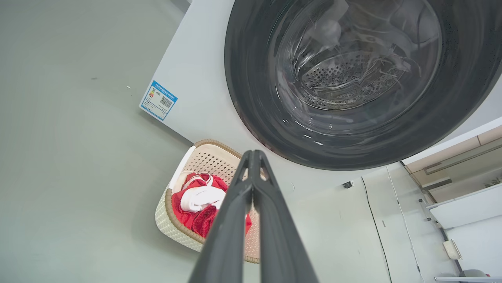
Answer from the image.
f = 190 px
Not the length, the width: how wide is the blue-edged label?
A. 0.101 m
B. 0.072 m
B
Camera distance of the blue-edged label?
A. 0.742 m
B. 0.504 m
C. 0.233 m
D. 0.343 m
B
